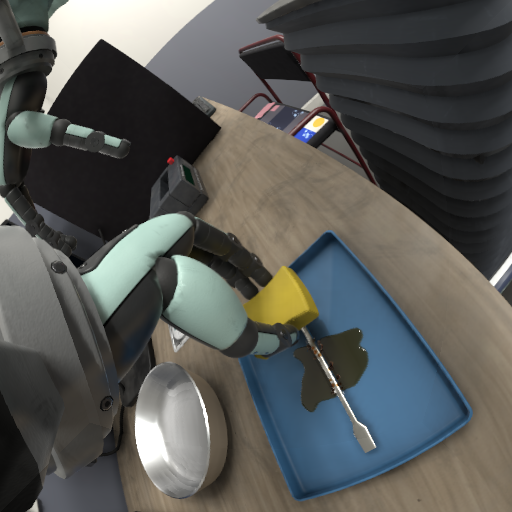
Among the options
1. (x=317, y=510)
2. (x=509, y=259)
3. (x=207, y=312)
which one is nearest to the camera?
(x=207, y=312)

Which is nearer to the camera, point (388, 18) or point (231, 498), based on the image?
point (388, 18)

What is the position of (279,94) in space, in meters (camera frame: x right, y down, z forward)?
(0.168, -1.153, 1.492)

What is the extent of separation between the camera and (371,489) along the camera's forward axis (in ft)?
0.305

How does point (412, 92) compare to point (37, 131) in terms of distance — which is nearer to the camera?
point (37, 131)

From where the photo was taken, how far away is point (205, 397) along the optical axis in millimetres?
181

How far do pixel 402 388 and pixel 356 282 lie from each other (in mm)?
82

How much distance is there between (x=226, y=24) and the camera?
3.474 ft

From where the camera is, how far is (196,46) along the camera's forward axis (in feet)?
3.648

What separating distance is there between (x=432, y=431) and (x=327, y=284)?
0.132 meters

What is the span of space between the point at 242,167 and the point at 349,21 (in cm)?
26.2

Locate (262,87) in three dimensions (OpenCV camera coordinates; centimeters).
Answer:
(4.5, -116.5, 142.6)

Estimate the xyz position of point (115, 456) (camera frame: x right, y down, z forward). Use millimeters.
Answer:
(-256, 365, 289)

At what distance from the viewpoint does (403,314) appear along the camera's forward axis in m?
0.126

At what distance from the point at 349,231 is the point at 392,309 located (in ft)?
0.249

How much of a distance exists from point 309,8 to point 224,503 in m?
0.453

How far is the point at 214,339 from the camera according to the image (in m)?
0.084

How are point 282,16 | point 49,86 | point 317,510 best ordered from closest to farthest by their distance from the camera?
point 317,510
point 282,16
point 49,86

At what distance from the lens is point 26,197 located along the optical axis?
13.2 cm

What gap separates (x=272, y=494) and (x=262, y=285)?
0.566 feet

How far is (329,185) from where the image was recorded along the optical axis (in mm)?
228

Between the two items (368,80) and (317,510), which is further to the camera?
(368,80)

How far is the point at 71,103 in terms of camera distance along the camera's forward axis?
33.0cm
